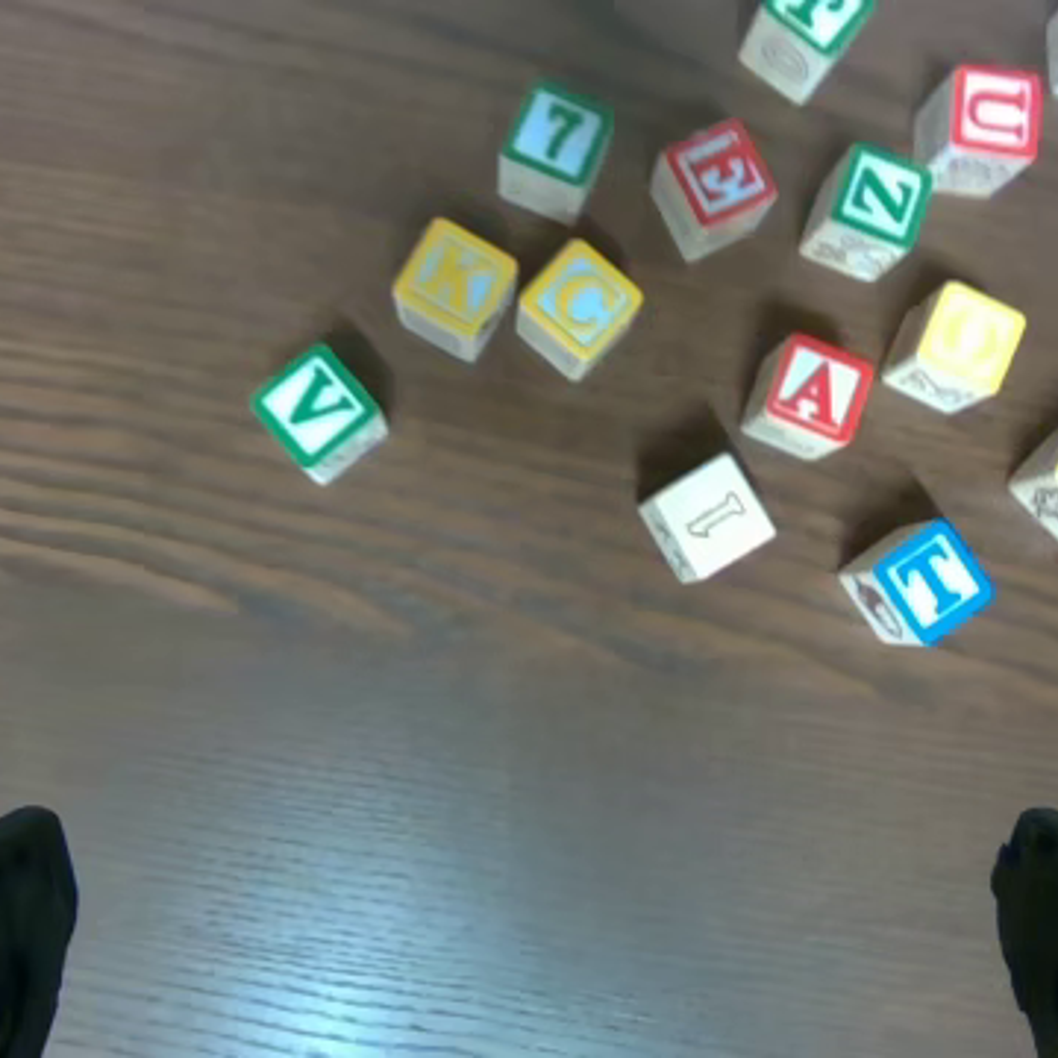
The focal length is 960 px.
### What would you say the width of the wooden cube located at column 583, row 304 is, in centimetres? Round it. Just the number.
3

### Tell me the distance between the block located at column 456, row 274 and the wooden cube located at column 583, row 304. Measure in centimetres. Round it. Just the number.
4

### What's the range from the camera to the wooden cube located at column 583, row 304, in centimetres? Round it. Just the number.
30

